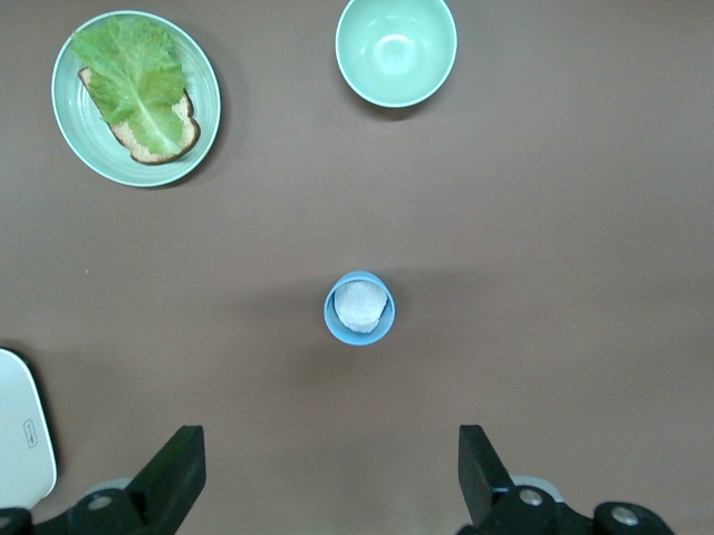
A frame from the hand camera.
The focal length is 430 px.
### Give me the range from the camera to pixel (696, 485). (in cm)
I'd say 63.8 cm.

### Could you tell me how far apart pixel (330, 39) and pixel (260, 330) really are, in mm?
Estimated: 381 mm.

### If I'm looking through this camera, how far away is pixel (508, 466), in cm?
It's roughly 62.9 cm from the lens.

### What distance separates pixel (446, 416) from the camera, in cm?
Close to 61.3 cm.

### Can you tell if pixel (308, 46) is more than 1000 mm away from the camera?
No

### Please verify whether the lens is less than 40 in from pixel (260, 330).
Yes

